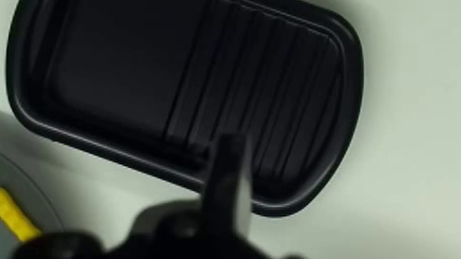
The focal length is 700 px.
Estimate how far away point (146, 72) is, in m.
0.530
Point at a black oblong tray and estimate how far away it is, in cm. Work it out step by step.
Pixel: (168, 57)
Edges: (15, 14), (352, 132)
Size in the image = √((352 − 15)² + (132 − 14)²) = 357 px
True size ≈ 26.0 cm
Distance from the camera = focal length × true size / size in the image = 700 × 26.0 / 357 = 51.0 cm
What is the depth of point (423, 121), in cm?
51.6
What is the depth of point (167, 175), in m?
0.506
